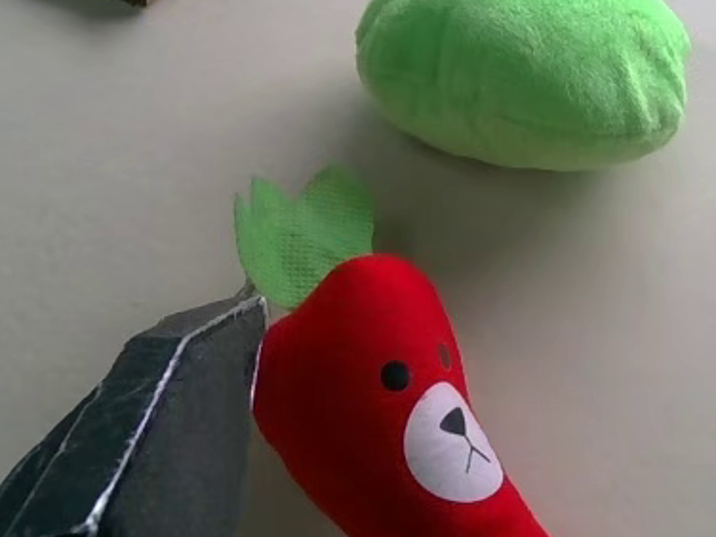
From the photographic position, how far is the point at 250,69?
0.233 m

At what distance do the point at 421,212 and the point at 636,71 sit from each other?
0.225ft

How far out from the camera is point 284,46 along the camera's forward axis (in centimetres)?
23.8

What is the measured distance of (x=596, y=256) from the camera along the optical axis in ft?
0.662

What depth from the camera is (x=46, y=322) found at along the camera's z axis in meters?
0.191

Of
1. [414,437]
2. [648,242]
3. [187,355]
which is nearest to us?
[187,355]

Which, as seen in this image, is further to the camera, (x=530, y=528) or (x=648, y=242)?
(x=648, y=242)

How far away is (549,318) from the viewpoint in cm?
19.2

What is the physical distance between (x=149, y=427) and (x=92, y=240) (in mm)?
145

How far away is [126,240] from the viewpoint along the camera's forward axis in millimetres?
202

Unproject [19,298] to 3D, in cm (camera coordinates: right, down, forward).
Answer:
(-8.2, 0.7, 19.4)

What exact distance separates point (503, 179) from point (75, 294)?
11.7cm

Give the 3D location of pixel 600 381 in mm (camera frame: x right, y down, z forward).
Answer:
(61, 29, 184)

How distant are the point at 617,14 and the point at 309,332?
0.117 metres

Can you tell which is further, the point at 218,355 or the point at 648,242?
the point at 648,242

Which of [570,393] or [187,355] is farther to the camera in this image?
[570,393]

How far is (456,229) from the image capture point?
0.204 meters

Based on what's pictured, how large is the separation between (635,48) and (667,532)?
0.121 metres

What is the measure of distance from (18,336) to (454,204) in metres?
0.114

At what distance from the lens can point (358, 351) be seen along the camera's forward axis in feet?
0.489

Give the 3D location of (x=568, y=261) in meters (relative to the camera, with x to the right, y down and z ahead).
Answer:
(0.058, -0.002, 0.200)

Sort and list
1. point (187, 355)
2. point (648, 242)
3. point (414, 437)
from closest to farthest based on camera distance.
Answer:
point (187, 355) → point (414, 437) → point (648, 242)

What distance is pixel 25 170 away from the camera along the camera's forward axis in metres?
0.213
